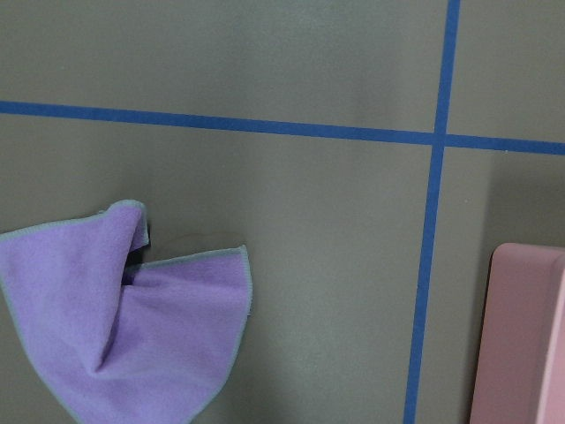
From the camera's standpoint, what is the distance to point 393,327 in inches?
13.46

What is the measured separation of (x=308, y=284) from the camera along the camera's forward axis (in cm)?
33.9

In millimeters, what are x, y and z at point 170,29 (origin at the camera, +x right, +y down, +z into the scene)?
(-89, -143, 323)

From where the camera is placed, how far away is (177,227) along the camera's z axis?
13.16 inches

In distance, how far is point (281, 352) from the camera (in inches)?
13.51

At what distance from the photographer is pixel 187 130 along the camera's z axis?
12.95 inches

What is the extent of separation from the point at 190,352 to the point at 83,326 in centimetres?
8.2

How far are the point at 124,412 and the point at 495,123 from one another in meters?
0.379

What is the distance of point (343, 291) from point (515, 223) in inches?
5.96

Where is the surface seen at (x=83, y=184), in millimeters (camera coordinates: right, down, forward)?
(-163, -22, 331)

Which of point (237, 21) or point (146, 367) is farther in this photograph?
point (237, 21)

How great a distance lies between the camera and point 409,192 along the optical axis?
33.3 centimetres

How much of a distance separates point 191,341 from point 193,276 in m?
0.050

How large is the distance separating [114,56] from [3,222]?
0.163m

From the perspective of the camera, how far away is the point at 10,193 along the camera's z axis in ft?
1.089

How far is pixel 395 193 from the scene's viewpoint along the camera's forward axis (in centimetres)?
33.3

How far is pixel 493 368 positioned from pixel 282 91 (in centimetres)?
27.2

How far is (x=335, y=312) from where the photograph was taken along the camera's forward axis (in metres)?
0.341

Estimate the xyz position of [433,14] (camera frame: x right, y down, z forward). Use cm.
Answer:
(11.9, -15.5, 32.2)

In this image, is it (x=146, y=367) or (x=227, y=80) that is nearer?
(x=146, y=367)
